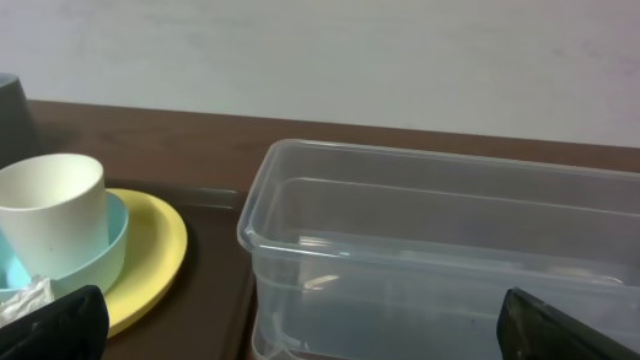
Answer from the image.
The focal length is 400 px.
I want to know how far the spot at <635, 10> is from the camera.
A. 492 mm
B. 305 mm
A
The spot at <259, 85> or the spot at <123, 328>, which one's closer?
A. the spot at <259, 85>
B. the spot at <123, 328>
B
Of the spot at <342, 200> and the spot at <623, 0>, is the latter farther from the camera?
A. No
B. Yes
B
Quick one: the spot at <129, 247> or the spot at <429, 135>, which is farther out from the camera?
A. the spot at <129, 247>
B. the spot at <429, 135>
B
